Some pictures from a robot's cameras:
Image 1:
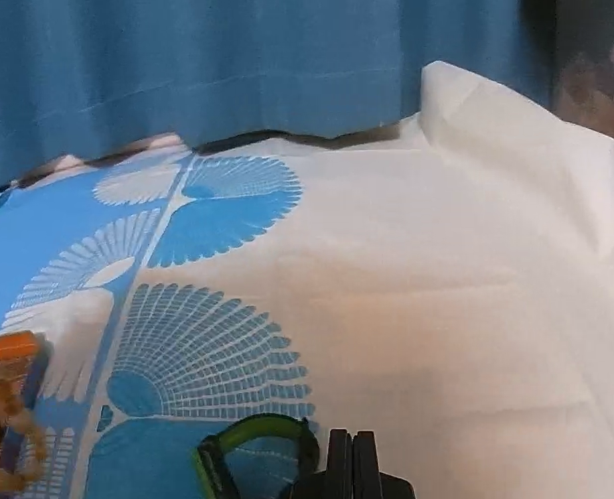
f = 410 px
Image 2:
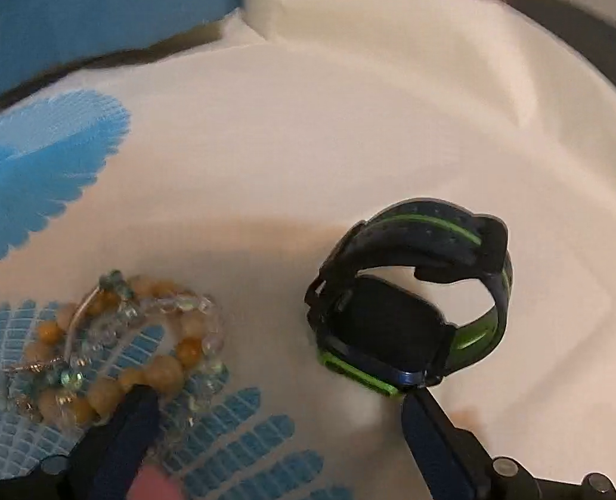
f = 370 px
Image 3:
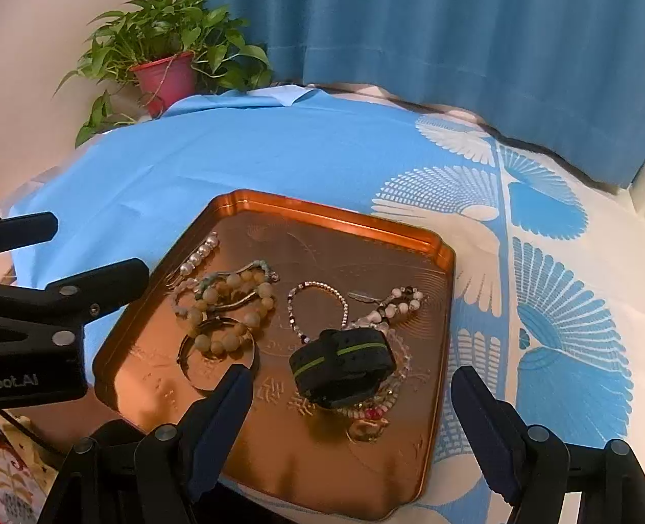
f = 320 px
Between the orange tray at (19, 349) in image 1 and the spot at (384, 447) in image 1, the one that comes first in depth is the spot at (384, 447) in image 1.
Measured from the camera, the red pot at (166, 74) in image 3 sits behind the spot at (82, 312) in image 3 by 15.8 in.
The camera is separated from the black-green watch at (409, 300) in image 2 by 5.2 in.
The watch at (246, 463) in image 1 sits 8.2 in from the camera.
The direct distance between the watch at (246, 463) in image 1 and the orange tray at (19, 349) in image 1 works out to 9.6 in.
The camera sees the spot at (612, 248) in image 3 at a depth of 12.4 in.
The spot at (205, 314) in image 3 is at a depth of 9.4 in.
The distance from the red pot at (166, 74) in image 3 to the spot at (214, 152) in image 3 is 10.1 in.
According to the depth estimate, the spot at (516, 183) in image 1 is 17.0 in from the camera.
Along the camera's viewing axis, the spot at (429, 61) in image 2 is 11.9 in out.
